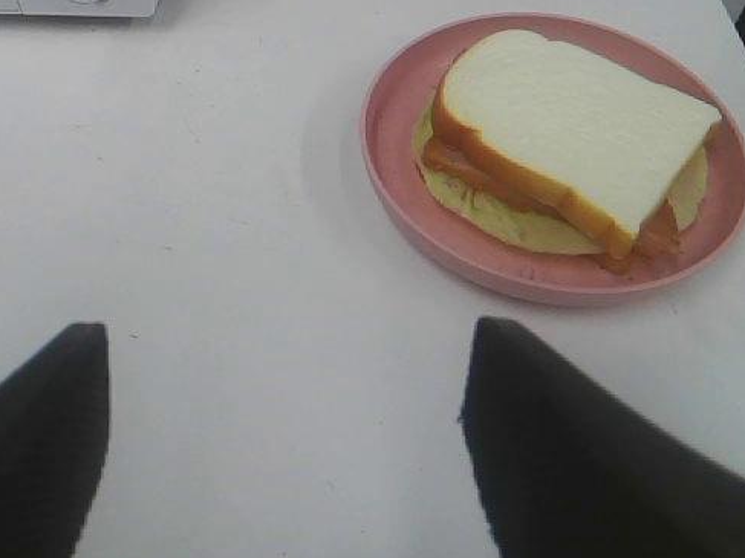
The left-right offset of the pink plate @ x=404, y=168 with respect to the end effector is 7.3 cm to the right.
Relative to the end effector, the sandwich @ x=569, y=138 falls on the right.
